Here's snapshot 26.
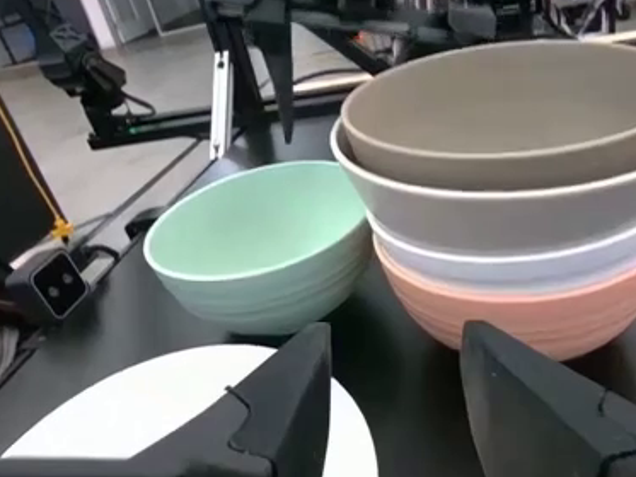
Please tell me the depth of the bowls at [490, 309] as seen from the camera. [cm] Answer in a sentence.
I'd estimate 19.8 cm.

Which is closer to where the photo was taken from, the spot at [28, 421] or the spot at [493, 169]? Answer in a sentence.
The spot at [493, 169] is nearer the lens.

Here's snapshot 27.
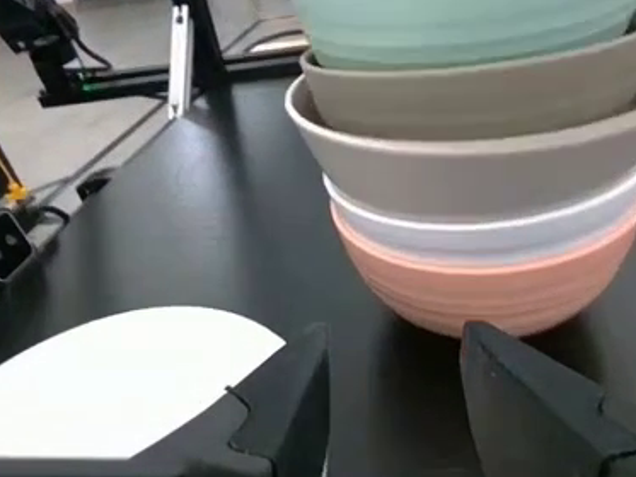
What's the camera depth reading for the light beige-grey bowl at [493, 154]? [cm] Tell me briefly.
About 15.4 cm.

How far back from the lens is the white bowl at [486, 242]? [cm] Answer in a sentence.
It's roughly 17.6 cm from the lens.

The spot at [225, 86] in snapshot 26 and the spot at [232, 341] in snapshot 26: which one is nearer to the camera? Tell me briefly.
The spot at [232, 341] in snapshot 26, I think.

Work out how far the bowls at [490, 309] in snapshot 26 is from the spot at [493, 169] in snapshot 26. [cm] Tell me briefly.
Somewhere around 5.3 cm.

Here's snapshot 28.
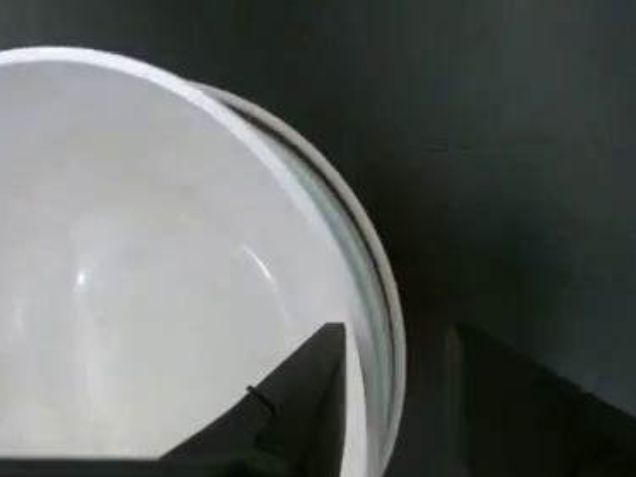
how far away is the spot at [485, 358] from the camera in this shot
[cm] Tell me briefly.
Approximately 8.4 cm.

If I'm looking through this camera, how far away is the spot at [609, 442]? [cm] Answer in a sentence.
That's 5.8 cm.

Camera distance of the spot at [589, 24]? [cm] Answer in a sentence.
The spot at [589, 24] sits about 19.5 cm away.

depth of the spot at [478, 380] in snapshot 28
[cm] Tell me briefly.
Somewhere near 8.3 cm.

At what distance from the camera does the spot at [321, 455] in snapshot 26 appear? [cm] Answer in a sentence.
Its depth is about 8.7 cm.

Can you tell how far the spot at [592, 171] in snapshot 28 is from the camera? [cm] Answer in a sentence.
I'd say 19.7 cm.

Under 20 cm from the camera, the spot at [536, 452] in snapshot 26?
Yes.

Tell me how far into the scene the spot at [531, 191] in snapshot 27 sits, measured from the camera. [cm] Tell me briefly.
Roughly 16.2 cm from the viewpoint.

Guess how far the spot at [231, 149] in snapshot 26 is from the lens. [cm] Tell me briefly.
Approximately 59.6 cm.

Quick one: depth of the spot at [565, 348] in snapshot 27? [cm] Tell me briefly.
Roughly 22.0 cm from the viewpoint.

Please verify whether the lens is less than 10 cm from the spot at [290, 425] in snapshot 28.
Yes.

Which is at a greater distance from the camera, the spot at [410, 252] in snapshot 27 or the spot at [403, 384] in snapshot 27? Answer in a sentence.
The spot at [403, 384] in snapshot 27 is more distant.

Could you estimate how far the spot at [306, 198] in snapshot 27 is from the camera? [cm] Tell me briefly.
Estimated at 35.3 cm.

